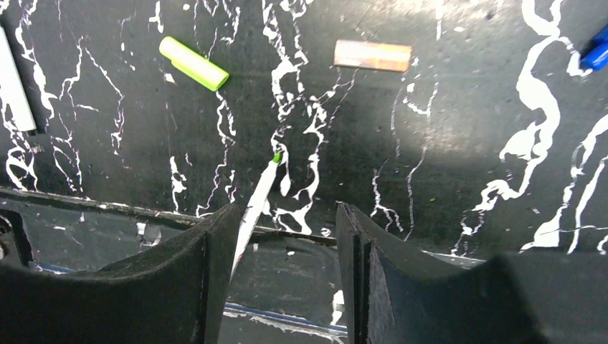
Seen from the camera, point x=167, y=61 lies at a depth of 19.0 cm.
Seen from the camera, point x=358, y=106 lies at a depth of 18.0 cm.
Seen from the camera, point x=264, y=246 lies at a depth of 22.7 cm.
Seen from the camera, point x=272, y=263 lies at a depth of 23.0 cm.
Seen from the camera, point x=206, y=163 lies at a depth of 21.0 cm.
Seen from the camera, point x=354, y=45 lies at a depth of 16.4 cm.
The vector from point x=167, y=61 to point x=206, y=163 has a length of 6.8 cm.
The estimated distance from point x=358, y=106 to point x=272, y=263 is 12.9 cm.
